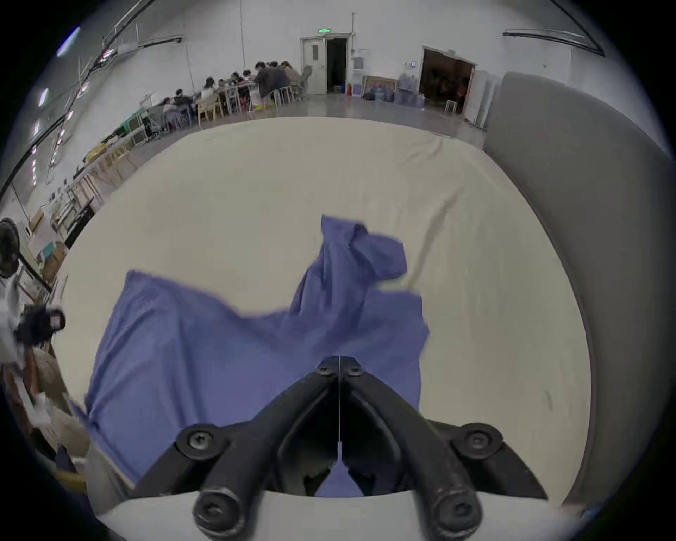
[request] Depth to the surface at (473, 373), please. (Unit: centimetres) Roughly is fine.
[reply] 21cm.
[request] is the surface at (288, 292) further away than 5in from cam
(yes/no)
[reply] Yes.
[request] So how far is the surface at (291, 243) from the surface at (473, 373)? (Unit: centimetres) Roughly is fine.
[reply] 35cm.
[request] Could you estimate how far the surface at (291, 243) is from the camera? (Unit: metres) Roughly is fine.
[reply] 0.33m.
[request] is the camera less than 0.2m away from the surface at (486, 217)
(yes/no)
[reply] No.
